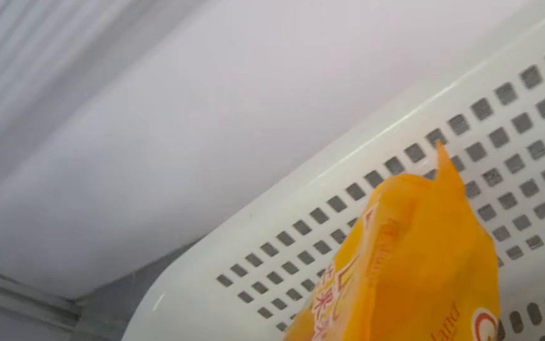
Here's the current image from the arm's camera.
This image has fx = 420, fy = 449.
(1) What is the distance between the camera and the spot at <496, 198>? No need to be exact.
Solution: 0.18 m
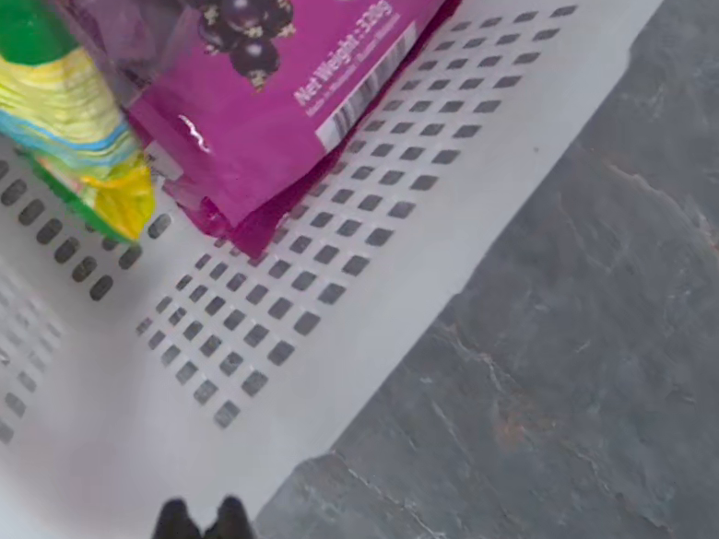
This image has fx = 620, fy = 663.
(2) What is the distance between the camera and the spot at <300, 110>? No need to be exact.
Solution: 0.19 m
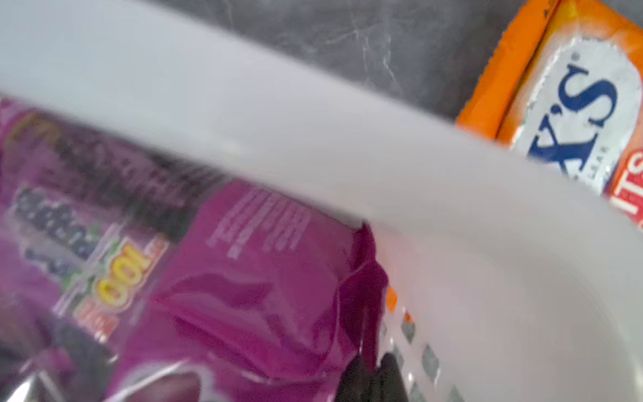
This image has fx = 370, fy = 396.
(3) What is the distance between the camera and the spot at <272, 29>? No need to be exact.
Solution: 0.13 m
